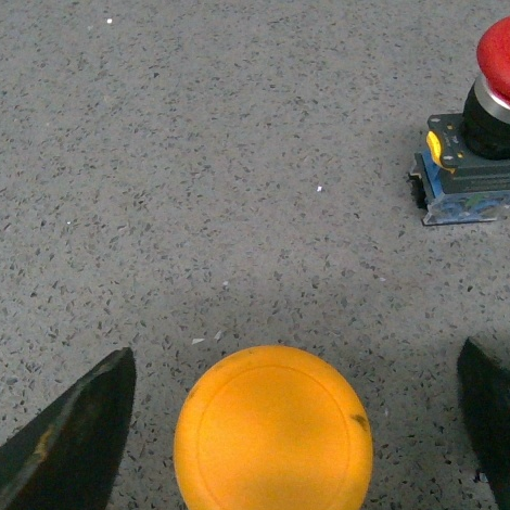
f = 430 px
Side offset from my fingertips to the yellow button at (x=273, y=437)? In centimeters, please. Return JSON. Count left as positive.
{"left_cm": 0.4}

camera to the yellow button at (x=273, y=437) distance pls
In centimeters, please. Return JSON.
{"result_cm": 7.9}

